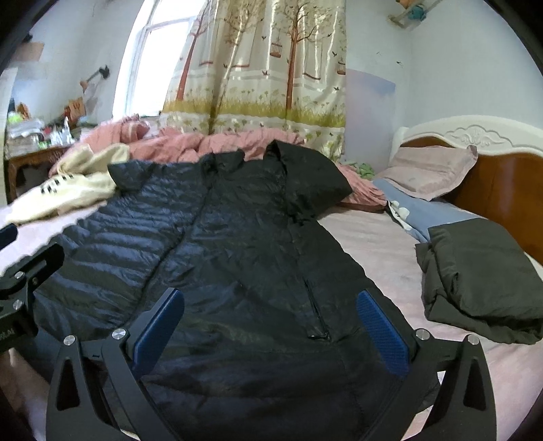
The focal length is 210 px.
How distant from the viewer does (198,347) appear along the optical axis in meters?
0.14

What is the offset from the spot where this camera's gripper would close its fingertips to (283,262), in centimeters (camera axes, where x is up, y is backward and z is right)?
(-1.0, -15.1, 1.7)

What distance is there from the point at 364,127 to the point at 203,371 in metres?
1.52

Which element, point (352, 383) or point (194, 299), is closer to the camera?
point (352, 383)

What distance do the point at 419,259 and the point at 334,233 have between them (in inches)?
8.03

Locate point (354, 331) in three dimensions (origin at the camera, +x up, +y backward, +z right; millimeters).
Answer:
(-98, -169, 80)

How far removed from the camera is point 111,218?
0.35 m

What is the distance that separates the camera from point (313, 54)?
3.184 ft

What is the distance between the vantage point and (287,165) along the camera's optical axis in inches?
21.77

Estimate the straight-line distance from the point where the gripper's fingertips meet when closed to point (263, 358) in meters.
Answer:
0.06

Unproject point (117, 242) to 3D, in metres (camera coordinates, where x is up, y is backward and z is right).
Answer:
(-0.022, -0.266, -0.244)

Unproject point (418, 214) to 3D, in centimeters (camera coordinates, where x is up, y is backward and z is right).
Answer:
(4.3, -50.9, 44.4)

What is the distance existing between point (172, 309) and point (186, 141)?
0.77 metres

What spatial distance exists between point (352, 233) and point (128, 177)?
61.3 centimetres

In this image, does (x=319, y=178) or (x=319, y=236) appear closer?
(x=319, y=236)

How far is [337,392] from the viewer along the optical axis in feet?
0.36

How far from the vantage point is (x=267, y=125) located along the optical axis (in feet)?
3.65

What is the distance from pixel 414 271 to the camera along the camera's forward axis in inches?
12.46

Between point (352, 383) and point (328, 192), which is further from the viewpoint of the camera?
point (328, 192)

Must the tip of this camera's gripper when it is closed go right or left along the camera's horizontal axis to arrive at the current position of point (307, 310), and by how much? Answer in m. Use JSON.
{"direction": "right", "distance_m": 0.037}

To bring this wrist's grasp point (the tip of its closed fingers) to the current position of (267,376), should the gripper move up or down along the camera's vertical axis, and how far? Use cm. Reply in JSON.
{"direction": "down", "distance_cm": 6.8}

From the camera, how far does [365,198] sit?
58.5cm

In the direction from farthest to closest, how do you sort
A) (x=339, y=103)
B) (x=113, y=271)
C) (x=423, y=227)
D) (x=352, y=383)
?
(x=339, y=103) → (x=423, y=227) → (x=113, y=271) → (x=352, y=383)

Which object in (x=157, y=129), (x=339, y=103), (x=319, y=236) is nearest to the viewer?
(x=319, y=236)

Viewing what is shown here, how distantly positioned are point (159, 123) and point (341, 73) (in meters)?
1.25

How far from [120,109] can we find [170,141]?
48.33 inches

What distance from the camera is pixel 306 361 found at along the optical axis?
0.14m
